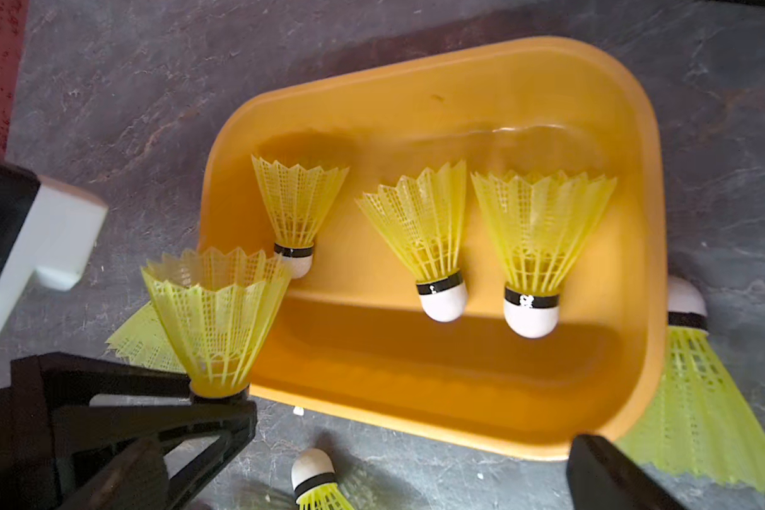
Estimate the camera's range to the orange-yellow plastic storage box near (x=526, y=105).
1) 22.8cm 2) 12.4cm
1
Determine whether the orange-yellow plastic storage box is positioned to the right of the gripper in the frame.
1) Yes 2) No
1
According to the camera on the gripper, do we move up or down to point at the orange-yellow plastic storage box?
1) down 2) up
2
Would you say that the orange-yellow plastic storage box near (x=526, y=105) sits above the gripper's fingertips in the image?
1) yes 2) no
1
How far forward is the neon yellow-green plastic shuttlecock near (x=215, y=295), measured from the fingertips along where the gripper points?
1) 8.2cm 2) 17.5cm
1
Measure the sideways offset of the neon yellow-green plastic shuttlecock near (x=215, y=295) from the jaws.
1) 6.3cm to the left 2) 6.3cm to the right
1
